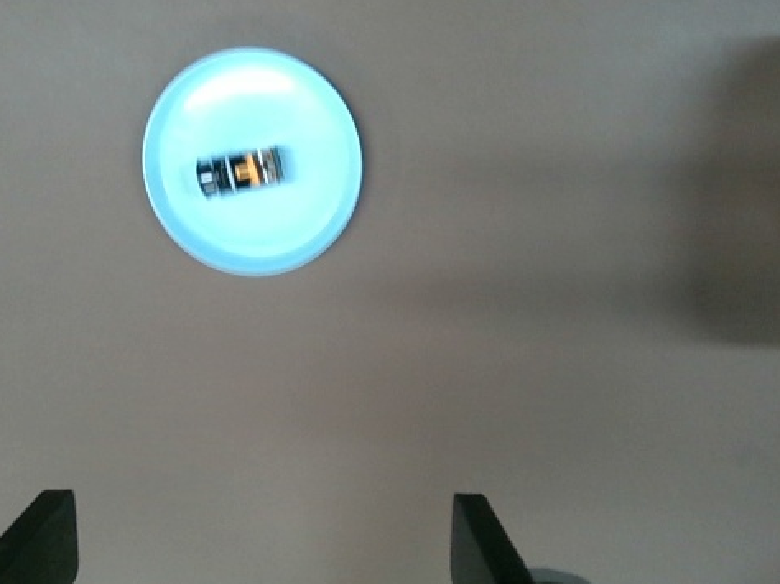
Input: Which vertical rule-of-thirds line is the switch farther from: right or left?
[A] right
[B] left
Output: A
Input: Suppose the switch gets flicked horizontally so it leaves the picture as soon as possible. Does it go left or right?
[A] left
[B] right
Output: A
Input: If the plate at (254, 236) were knocked straight sideways toward the closer of the photo's left and right edges, which edge would it head for, left or right?
[A] left
[B] right
Output: A
